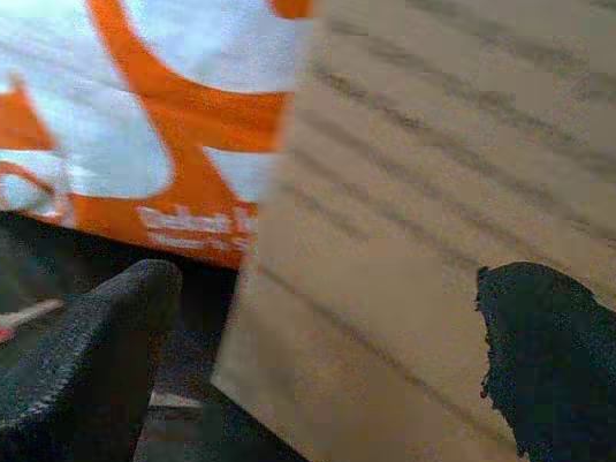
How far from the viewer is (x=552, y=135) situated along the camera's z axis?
4.00 inches

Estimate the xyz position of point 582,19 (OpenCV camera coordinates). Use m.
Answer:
(0.052, -0.040, 0.089)

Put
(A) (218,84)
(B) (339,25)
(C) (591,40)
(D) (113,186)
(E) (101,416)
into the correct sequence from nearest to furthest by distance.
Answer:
(E) (101,416) → (C) (591,40) → (B) (339,25) → (A) (218,84) → (D) (113,186)

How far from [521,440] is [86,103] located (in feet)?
0.778

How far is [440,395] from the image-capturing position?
6.31 inches

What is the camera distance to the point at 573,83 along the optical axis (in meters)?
0.095

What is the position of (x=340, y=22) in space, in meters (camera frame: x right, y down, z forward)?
(0.008, -0.052, 0.116)

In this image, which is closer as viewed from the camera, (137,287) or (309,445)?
(137,287)

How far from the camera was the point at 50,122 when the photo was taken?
0.248 m

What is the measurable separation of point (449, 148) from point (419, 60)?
0.073ft

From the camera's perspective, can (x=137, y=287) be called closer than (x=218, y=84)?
Yes

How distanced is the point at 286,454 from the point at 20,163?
23.3 cm

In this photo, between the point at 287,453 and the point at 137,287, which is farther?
the point at 287,453

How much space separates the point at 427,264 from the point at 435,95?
49 millimetres

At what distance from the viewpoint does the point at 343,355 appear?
0.592ft

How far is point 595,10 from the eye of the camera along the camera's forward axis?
88 millimetres

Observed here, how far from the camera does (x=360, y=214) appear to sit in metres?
0.141

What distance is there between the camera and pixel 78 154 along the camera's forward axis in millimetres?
257

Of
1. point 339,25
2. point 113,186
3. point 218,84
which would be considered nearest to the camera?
point 339,25

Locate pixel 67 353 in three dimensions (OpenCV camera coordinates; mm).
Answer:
(-33, 17, 63)

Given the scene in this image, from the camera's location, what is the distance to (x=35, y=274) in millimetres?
295

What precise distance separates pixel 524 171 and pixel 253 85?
0.136 metres

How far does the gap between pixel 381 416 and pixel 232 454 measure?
10.7cm
